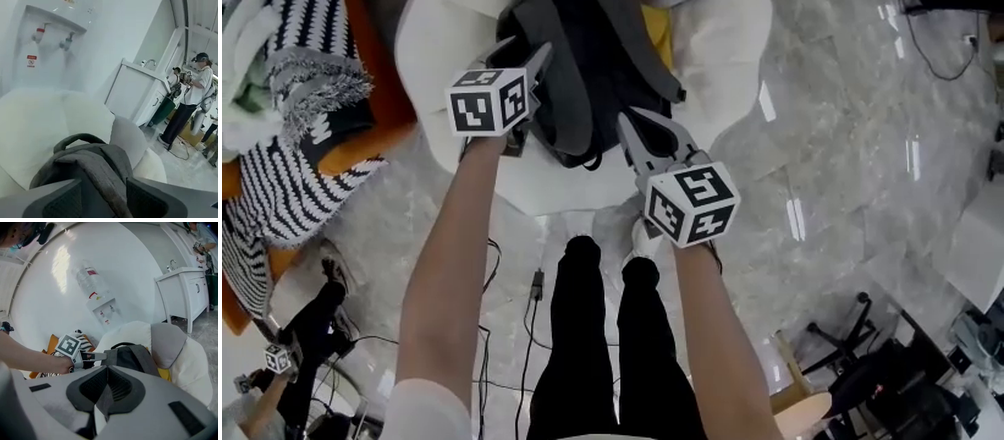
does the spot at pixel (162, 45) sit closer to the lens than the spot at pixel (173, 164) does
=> No.
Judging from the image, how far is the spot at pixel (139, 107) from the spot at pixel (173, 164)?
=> 35.1 inches.
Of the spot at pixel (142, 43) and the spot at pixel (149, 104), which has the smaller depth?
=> The spot at pixel (149, 104).
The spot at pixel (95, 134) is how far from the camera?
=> 14.1 inches.
